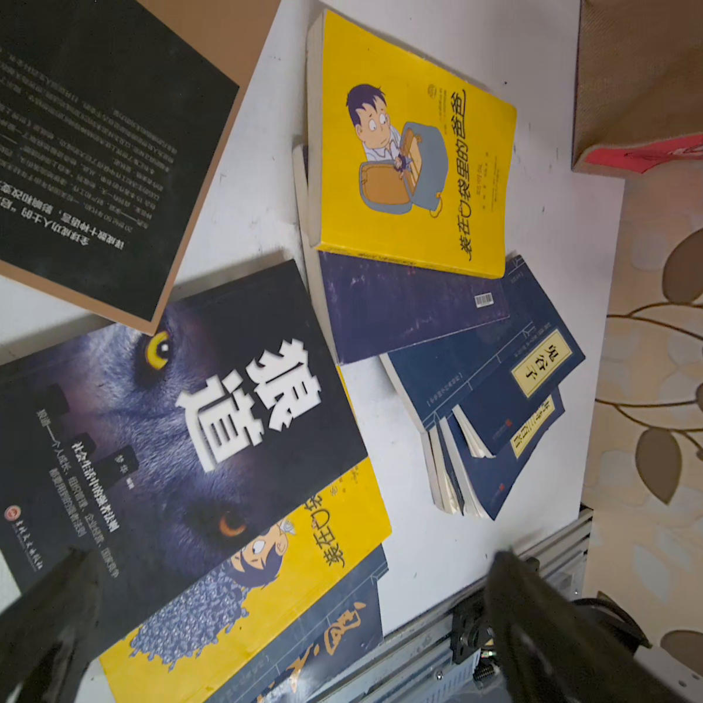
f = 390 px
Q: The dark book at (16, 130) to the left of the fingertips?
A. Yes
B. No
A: A. Yes
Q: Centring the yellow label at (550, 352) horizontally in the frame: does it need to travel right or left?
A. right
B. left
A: B. left
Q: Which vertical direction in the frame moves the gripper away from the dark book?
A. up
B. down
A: B. down
